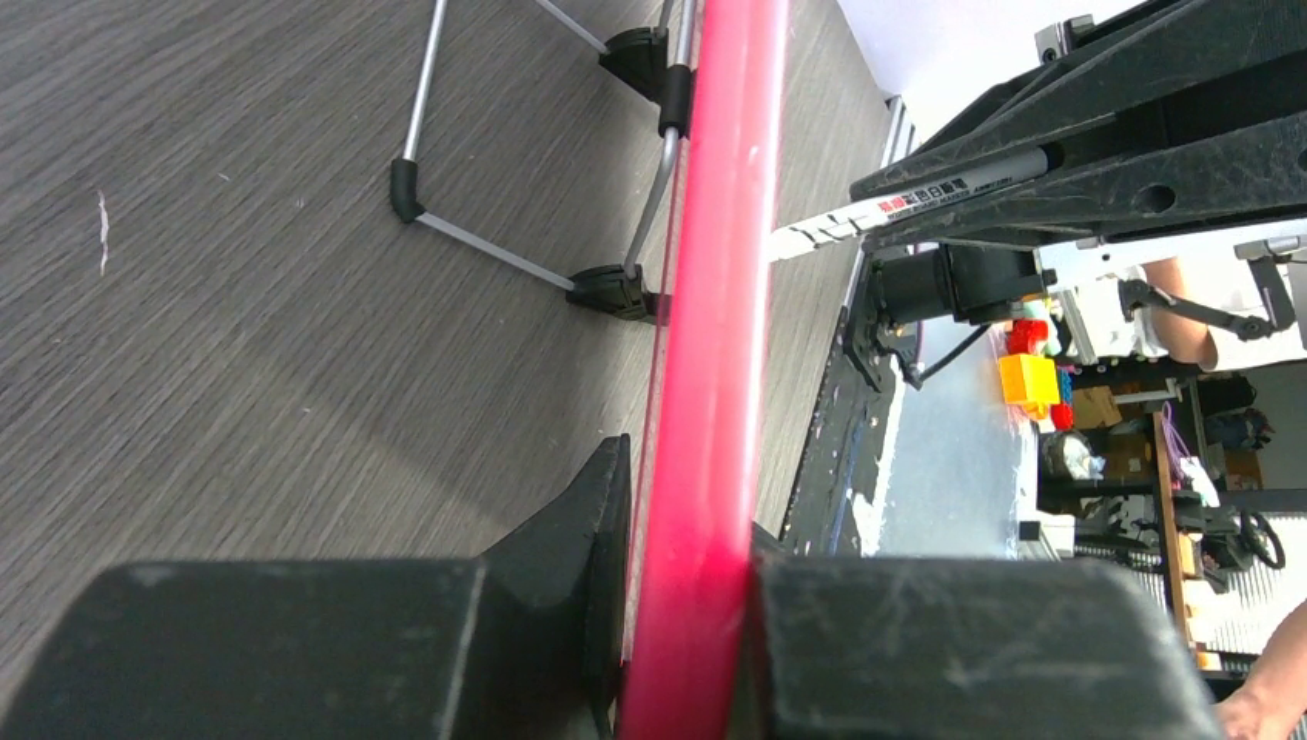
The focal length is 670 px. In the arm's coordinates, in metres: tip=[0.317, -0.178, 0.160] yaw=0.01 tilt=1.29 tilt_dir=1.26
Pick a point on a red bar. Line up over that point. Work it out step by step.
Red bar: pixel (705, 458)
Spot straight below the gripper: (359, 496)
Offset right in the image ≈ -0.057 m (measured in the arm's xy plane; from this camera angle, the point appears right of the landing spot)
Offset up in the image ≈ -0.014 m (measured in the arm's xy plane; from this camera angle, the point appears above the landing spot)
Image right, in the arm's axes = (cos(yaw), sin(yaw)) = (cos(0.01), sin(0.01)) = (1.000, 0.010)
Image up, in the arm's axes = (-sin(yaw), cos(yaw)) = (-0.010, 1.000)
Move = offset right × image right + offset up × image up = -0.057 × (1.000, 0.010) + (-0.014) × (-0.010, 1.000) = (-0.057, -0.015) m
New position = tip + move = (0.317, -0.178) + (-0.057, -0.015) = (0.260, -0.193) m
Length of the move = √((-0.057)² + (-0.015)²) = 0.059 m
Lined up to begin with (within 0.02 m)? 0.059 ≥ 0.02, so no
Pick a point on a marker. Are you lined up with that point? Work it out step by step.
Marker: pixel (846, 222)
Spot straight below the gripper: (359, 496)
Offset right in the image ≈ 0.078 m
Offset up in the image ≈ 0.081 m
Image right, in the arm's axes = (cos(yaw), sin(yaw)) = (cos(0.01), sin(0.01)) = (1.000, 0.010)
Image up, in the arm's axes = (-sin(yaw), cos(yaw)) = (-0.010, 1.000)
Move = offset right × image right + offset up × image up = 0.078 × (1.000, 0.010) + 0.081 × (-0.010, 1.000) = (0.077, 0.082) m
New position = tip + move = (0.317, -0.178) + (0.077, 0.082) = (0.394, -0.096) m
Length of the move = √(0.077² + 0.082²) = 0.112 m
Lined up (within 0.02 m)? 0.112 ≥ 0.02, so no
